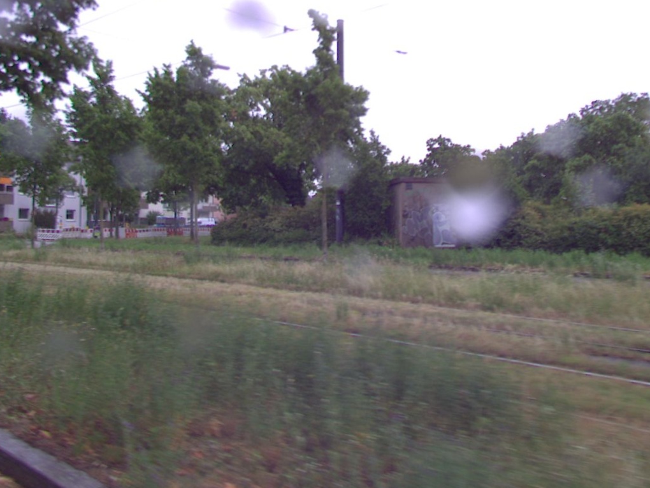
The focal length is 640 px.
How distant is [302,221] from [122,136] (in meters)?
12.7

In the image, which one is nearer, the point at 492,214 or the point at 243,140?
the point at 492,214

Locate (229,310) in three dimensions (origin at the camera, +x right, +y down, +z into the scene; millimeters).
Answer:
(-1697, 1153, 11586)

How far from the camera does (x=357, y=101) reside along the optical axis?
712 inches

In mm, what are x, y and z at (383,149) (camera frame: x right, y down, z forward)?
(2898, -4483, 30851)

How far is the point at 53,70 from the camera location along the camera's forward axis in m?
8.53

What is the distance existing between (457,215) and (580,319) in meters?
17.0

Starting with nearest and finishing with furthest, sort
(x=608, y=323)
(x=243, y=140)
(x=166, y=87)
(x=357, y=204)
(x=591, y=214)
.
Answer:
(x=608, y=323) < (x=166, y=87) < (x=591, y=214) < (x=357, y=204) < (x=243, y=140)

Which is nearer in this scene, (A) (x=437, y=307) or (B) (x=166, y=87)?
(A) (x=437, y=307)

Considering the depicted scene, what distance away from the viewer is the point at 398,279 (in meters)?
14.1

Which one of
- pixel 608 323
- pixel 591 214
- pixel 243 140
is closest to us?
pixel 608 323

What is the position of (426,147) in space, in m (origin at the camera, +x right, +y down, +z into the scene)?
(9.65, -8.89, 59.35)

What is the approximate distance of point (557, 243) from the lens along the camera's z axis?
2382 cm

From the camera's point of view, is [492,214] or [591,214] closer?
[591,214]

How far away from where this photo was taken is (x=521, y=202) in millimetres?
25644

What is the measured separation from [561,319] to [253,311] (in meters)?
5.16

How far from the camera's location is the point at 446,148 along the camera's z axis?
58784mm

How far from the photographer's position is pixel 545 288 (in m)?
12.1

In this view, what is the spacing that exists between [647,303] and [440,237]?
19159 mm

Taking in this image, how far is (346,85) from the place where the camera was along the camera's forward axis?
16.8 metres

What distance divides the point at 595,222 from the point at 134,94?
16.8 meters

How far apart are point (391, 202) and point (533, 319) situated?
70.6 ft

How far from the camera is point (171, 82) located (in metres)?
21.2
